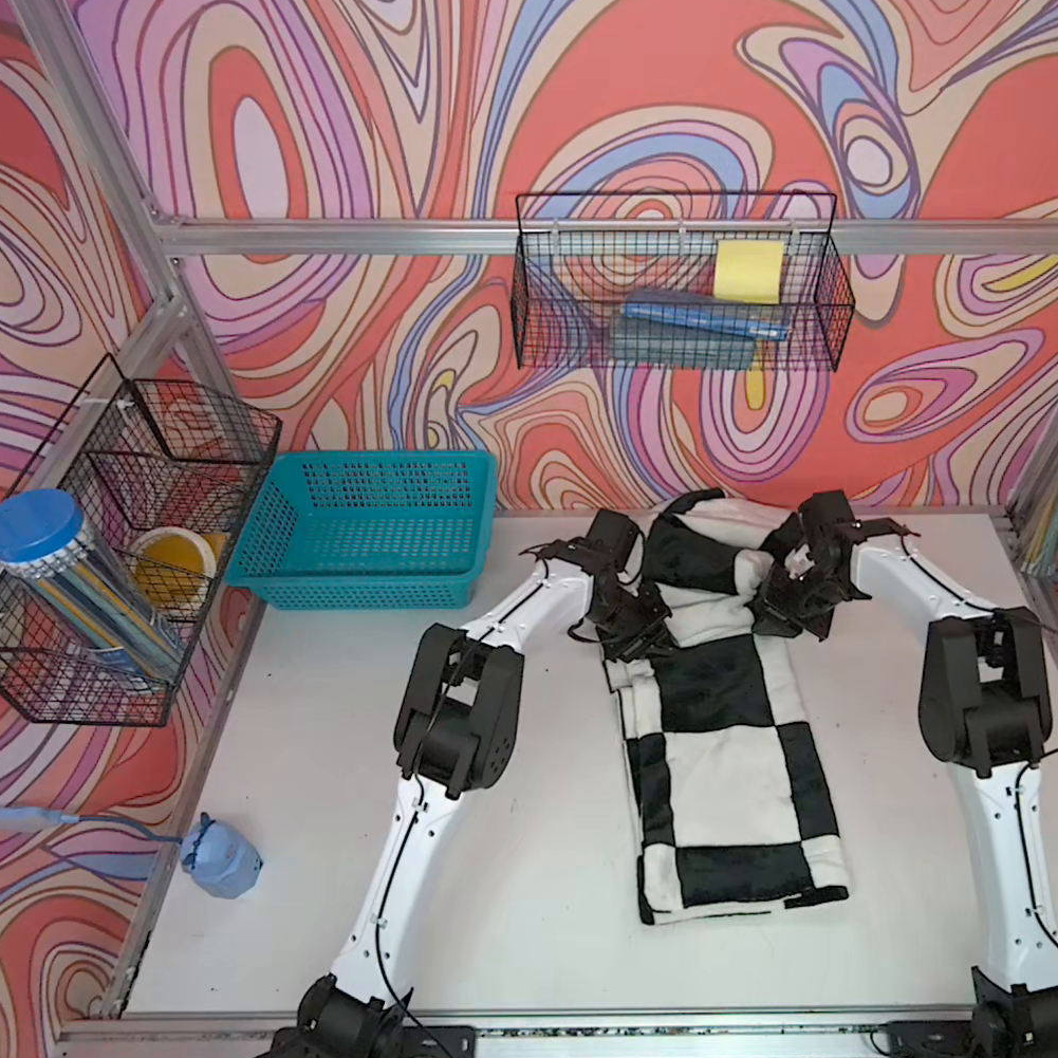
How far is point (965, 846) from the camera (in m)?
0.71
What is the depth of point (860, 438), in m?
1.17
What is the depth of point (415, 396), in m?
1.11
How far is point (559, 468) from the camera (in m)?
1.19
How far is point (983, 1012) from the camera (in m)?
0.68
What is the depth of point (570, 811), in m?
0.92
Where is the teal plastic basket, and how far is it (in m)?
(344, 531), 1.209 m
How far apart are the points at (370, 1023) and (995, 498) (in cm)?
115.0
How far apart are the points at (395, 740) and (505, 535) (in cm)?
62.7
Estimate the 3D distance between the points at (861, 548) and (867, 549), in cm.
0.7
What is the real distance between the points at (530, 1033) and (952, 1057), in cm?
41.4
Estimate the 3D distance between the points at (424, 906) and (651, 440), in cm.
73.8
